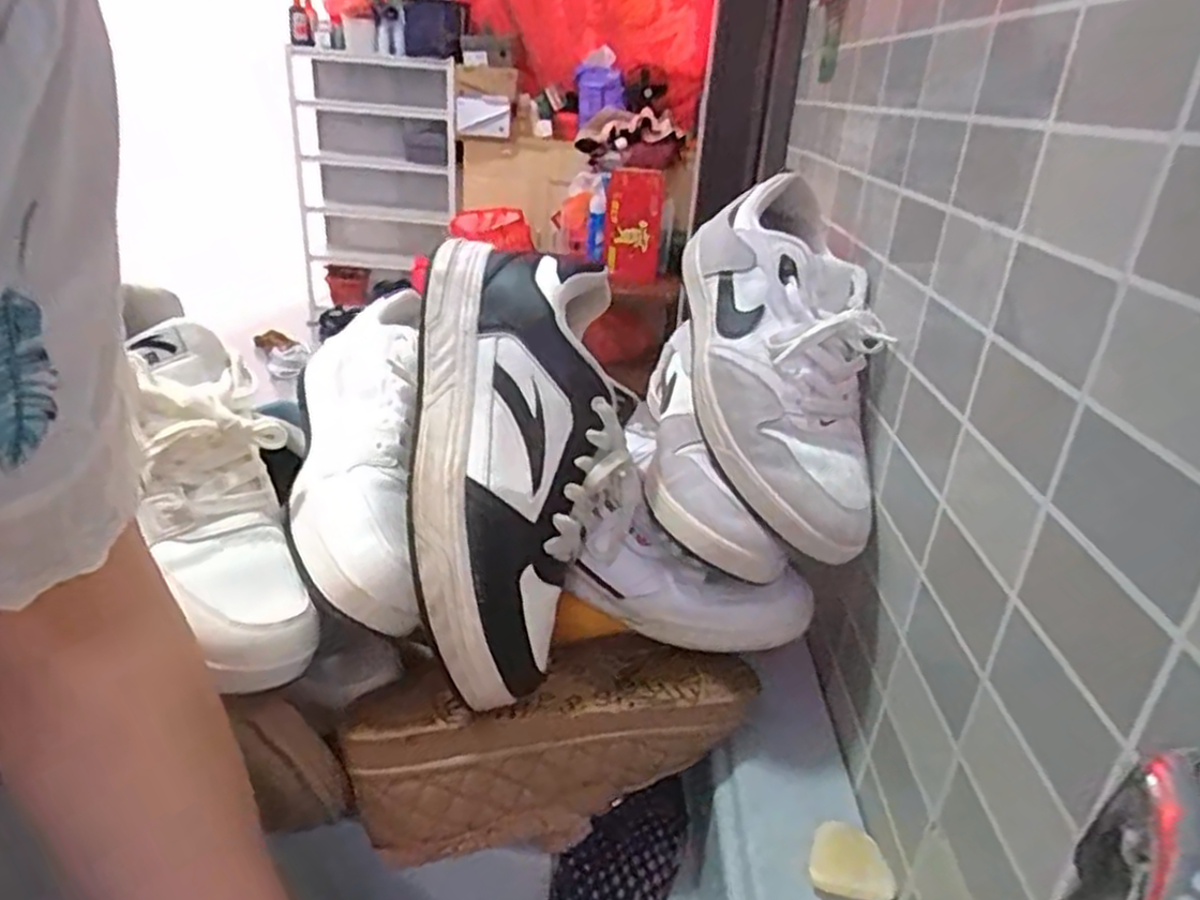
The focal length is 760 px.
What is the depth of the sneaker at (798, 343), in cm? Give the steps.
Edges: (788, 171), (818, 561)
Real size parallel to the image plane: about 24.8 cm
Apparent size = sqrt((818 - 788)^2 + (561 - 171)^2) = 391 px
Depth = focal length * real size / apparent size = 760 * 24.8 / 391 = 48.2 cm
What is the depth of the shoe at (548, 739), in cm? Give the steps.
Edges: (338, 750), (757, 695)
Real size parallel to the image plane: about 26.7 cm
Apparent size = sqrt((757 - 338)^2 + (750 - 695)^2) = 423 px
Depth = focal length * real size / apparent size = 760 * 26.7 / 423 = 48.0 cm
